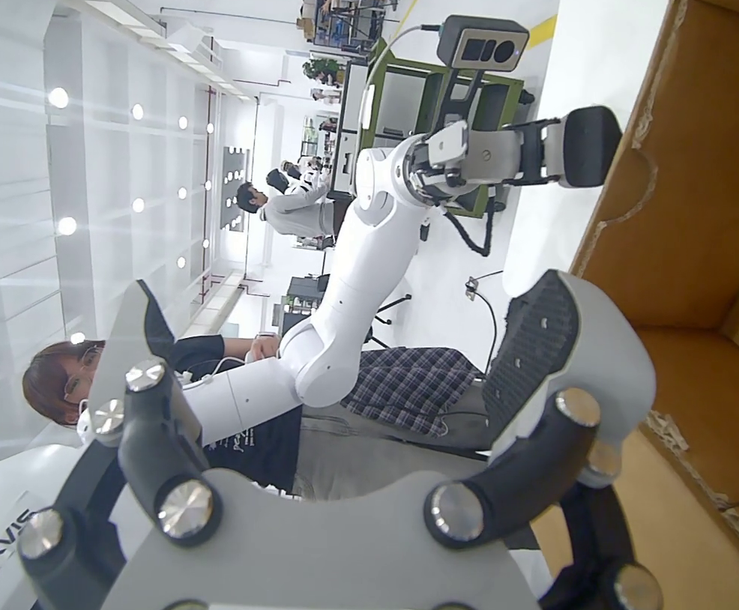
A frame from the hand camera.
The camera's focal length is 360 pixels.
### Work out which of the box wall at pixel (701, 168) and pixel (647, 461) is closer to the camera.
Pixel (647, 461)

### If I'm looking through this camera, how far away is pixel (79, 158)?
About 389.4cm

### Estimate how far from the lens pixel (1, 162) is.
About 318.6cm

